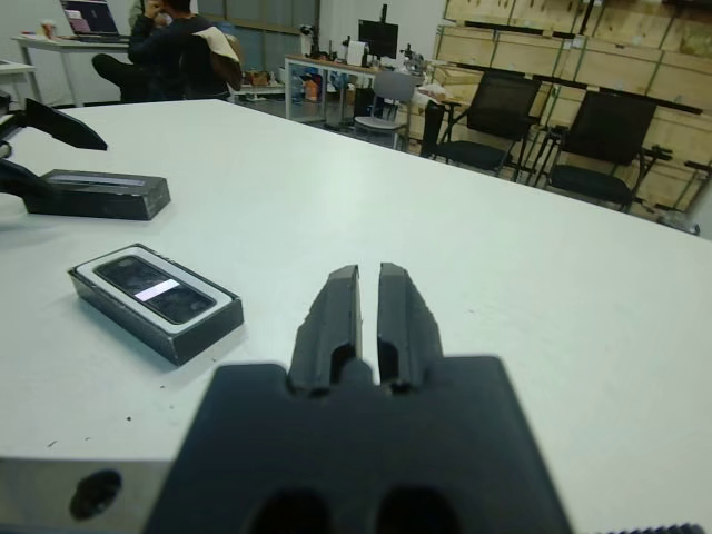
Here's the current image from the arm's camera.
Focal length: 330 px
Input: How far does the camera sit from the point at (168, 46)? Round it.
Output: It's about 173cm away.
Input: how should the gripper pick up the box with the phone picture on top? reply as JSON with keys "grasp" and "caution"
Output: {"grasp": "close the jaws on two opposite side walls, across the narrower width", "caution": "use gentle force so the box walls don't get crushed"}
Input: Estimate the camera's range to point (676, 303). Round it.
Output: It's about 31cm away.
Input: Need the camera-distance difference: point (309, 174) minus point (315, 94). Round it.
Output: Something like -329cm.
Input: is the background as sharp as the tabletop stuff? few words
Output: No, background is a bit softer
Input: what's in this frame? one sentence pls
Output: A dark two-jaw gripper points over a white table with two dark boxes on the left, one showing a phone on top, with office chairs, desks and wooden crates or panels in the room behind.
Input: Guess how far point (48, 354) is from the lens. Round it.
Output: That's 18cm.
